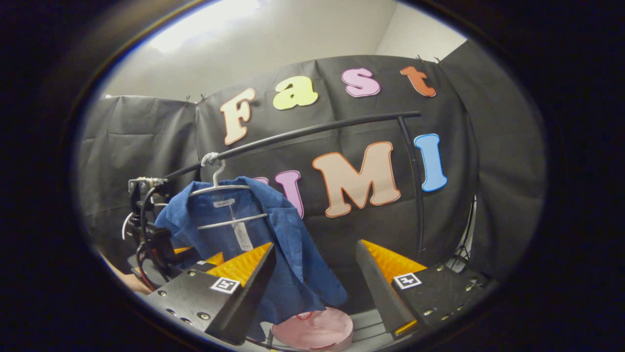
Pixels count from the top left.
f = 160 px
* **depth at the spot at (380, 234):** 652 millimetres
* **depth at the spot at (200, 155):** 726 millimetres
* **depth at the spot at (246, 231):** 337 millimetres
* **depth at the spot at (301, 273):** 334 millimetres
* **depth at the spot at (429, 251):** 591 millimetres
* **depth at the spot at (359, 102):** 640 millimetres
